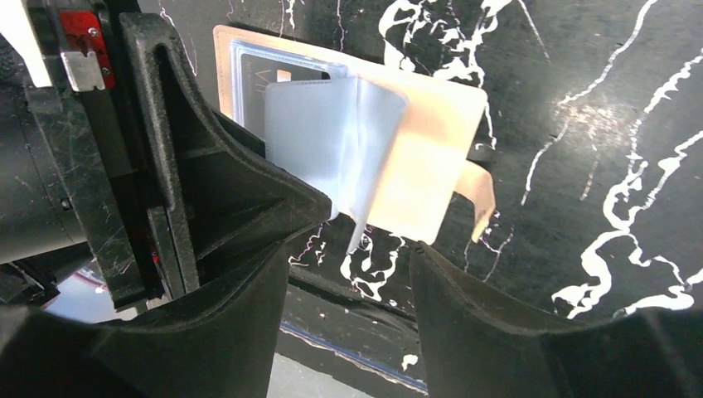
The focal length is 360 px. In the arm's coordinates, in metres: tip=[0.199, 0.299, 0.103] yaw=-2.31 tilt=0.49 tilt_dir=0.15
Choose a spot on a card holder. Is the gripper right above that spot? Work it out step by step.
Card holder: at (332, 118)
Spot straight below the gripper: (400, 163)
Gap right in the image ≈ -0.039 m
Gap up in the image ≈ 0.025 m
Image right, in the arm's axes = (cos(yaw), sin(yaw)) = (cos(-2.31), sin(-2.31)) = (-0.674, -0.739)
Image up, in the arm's axes = (-sin(yaw), cos(yaw)) = (0.739, -0.674)
Move = gap right × image right + gap up × image up = -0.039 × (-0.674, -0.739) + 0.025 × (0.739, -0.674) = (0.045, 0.012) m
Goal = tip + move = (0.199, 0.299) + (0.045, 0.012) = (0.244, 0.311) m
Distance to move = √(0.045² + 0.012²) = 0.047 m
Lined up (within 0.02 m)? 0.047 ≥ 0.02, so no
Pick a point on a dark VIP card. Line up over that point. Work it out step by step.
Dark VIP card: at (264, 70)
Spot straight below the gripper: (400, 163)
Gap right in the image ≈ -0.080 m
Gap up in the image ≈ 0.049 m
Image right, in the arm's axes = (cos(yaw), sin(yaw)) = (cos(-2.31), sin(-2.31)) = (-0.674, -0.739)
Image up, in the arm's axes = (-sin(yaw), cos(yaw)) = (0.739, -0.674)
Move = gap right × image right + gap up × image up = -0.080 × (-0.674, -0.739) + 0.049 × (0.739, -0.674) = (0.090, 0.026) m
Goal = tip + move = (0.199, 0.299) + (0.090, 0.026) = (0.289, 0.325) m
Distance to move = √(0.090² + 0.026²) = 0.094 m
Lined up already (within 0.02 m)? 0.094 ≥ 0.02, so no
